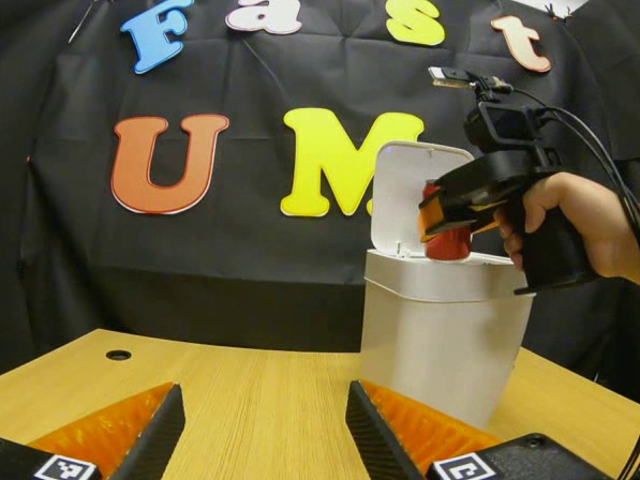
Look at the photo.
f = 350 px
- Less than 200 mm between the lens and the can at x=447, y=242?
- no
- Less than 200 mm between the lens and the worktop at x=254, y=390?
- no
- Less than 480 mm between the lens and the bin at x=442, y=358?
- yes
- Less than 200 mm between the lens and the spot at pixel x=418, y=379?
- no
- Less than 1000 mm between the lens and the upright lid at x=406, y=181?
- yes
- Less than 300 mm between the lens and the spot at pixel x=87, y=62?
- no
